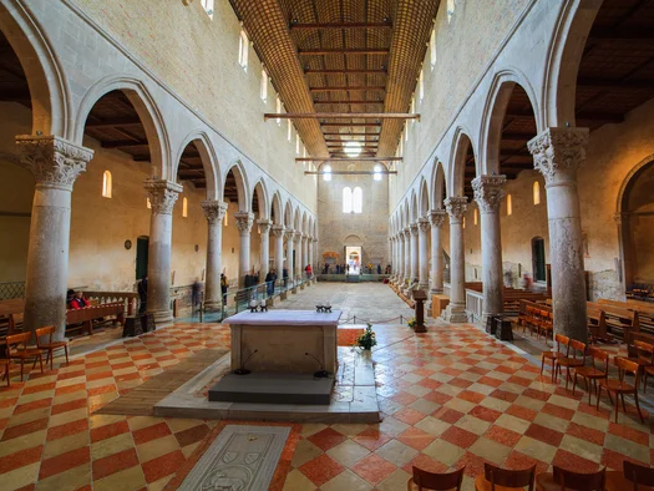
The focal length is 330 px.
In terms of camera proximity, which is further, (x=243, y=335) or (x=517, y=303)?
(x=517, y=303)

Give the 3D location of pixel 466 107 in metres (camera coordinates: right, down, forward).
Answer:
(4.30, -4.23, 9.89)

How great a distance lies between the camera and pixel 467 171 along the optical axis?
18.1 m

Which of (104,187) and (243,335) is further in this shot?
(104,187)

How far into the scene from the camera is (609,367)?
570cm

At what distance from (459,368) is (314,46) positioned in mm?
18203

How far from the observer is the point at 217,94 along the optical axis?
12.4 metres

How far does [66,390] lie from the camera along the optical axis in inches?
198

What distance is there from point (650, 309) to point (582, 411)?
19.9 feet

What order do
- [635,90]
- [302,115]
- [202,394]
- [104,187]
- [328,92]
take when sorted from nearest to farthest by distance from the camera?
1. [202,394]
2. [635,90]
3. [104,187]
4. [302,115]
5. [328,92]

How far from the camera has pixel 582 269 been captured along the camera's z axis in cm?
561

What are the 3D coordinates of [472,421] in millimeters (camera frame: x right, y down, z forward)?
(1787, 2158, 3934)

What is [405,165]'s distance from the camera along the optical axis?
77.8 ft

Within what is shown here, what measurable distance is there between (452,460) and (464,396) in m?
1.64

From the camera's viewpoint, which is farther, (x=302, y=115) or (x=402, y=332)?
(x=302, y=115)

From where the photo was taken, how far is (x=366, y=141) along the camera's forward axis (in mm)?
29724

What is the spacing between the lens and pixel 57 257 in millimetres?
6599

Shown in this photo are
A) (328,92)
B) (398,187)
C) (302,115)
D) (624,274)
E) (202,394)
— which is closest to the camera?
(202,394)

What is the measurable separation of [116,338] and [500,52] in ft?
38.2

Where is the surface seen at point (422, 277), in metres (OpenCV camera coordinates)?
(5.09, 1.69, 17.10)

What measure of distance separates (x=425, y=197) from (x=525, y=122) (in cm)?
680

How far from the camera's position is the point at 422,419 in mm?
4008

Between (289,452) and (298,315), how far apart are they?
7.32 feet
